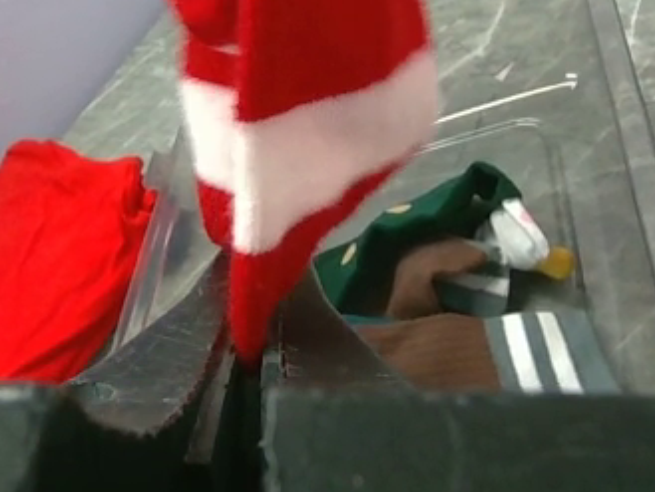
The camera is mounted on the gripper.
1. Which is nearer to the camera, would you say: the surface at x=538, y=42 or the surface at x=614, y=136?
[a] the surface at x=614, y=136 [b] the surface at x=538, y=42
a
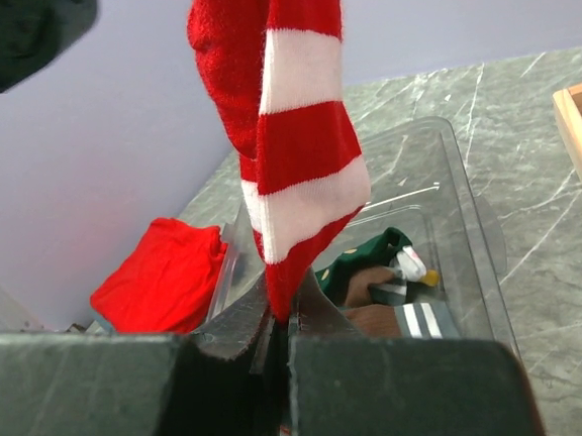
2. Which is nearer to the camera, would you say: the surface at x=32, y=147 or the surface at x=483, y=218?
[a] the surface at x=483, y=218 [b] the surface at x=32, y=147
a
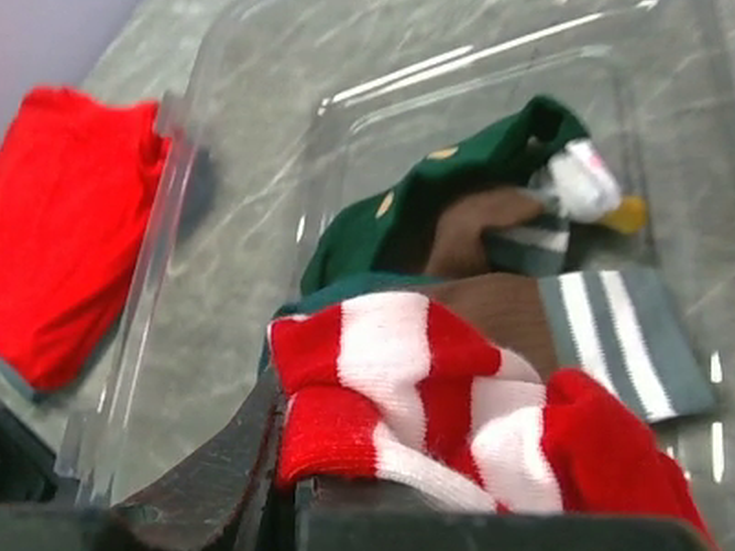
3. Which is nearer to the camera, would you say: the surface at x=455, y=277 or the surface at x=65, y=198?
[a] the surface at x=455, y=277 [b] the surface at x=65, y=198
a
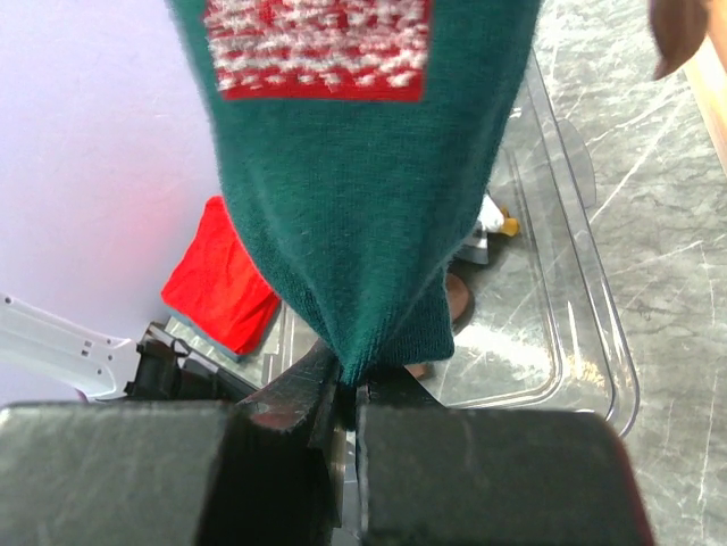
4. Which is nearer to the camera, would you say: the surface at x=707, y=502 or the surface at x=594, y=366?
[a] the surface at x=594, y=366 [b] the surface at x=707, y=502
b
